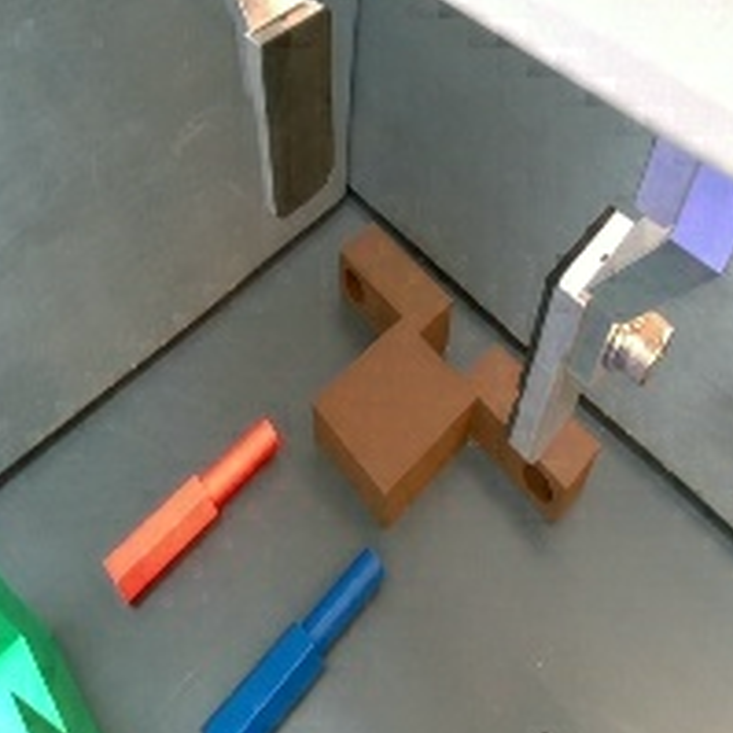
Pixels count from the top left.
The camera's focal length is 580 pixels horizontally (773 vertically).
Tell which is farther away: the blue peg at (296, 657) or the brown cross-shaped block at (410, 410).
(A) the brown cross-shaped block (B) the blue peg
A
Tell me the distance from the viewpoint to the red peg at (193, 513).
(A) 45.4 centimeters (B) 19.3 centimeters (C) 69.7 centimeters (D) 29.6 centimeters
D
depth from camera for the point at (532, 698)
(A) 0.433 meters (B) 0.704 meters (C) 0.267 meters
C
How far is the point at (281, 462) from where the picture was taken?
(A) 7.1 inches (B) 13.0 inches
B
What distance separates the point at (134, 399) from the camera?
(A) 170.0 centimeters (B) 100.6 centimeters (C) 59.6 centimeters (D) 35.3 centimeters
D
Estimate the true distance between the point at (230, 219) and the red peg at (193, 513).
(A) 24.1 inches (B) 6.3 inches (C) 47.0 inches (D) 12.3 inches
B
